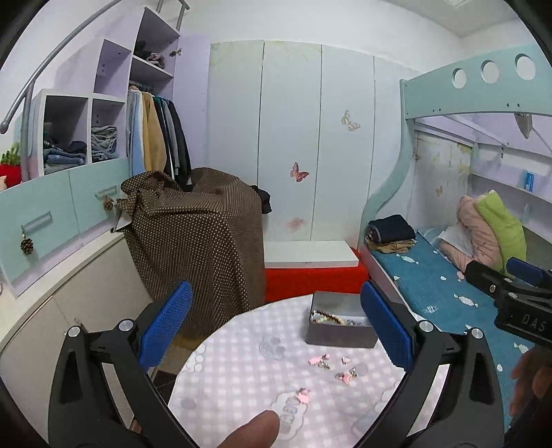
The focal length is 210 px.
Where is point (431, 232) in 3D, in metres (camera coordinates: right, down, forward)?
(1.248, 0.082, 1.380)

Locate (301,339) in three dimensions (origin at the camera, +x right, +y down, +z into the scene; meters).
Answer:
(0.050, 0.233, 0.374)

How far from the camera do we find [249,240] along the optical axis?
3.053 feet

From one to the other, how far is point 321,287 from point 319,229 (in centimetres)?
43.6

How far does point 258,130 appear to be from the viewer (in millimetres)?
1282

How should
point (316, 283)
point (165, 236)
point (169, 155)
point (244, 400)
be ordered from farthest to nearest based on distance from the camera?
point (316, 283) > point (169, 155) > point (165, 236) > point (244, 400)

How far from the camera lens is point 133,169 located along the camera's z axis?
2.585 feet

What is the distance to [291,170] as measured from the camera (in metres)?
1.376

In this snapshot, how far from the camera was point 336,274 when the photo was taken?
1230mm

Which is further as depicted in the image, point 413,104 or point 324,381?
point 413,104

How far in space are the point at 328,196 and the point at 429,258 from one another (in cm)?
83.7

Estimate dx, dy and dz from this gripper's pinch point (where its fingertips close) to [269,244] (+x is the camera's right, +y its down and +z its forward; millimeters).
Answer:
(-44, 124, 1339)

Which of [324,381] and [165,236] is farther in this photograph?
[165,236]

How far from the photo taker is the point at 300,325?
1.347ft

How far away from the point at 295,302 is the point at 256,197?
2.231 feet

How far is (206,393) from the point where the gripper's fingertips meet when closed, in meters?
0.291

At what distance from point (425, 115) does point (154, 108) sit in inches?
60.94

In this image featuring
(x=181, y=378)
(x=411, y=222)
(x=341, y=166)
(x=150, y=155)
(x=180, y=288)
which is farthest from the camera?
(x=411, y=222)

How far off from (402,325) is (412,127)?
5.399 feet

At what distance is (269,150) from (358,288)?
1.083 m

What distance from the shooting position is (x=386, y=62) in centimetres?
106.7

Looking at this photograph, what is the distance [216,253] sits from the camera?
2.306ft

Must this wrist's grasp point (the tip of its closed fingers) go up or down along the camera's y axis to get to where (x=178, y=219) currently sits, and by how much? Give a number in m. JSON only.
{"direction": "up", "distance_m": 0.043}

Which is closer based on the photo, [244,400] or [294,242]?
[244,400]

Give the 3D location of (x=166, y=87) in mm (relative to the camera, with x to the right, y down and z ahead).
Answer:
(-736, -900, 1070)

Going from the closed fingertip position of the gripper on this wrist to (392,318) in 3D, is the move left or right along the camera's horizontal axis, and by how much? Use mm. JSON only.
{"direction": "right", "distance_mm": 49}

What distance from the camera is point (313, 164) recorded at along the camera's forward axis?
4.461ft
